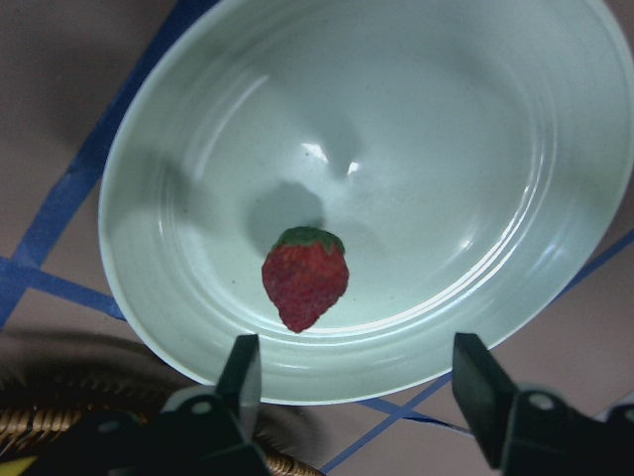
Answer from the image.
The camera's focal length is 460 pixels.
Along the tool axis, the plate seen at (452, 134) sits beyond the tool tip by 27 mm.
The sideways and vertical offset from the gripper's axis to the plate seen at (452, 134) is 35 mm to the right and 72 mm up.
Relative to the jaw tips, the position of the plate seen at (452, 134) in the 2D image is higher.
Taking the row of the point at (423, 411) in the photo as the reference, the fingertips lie above it.
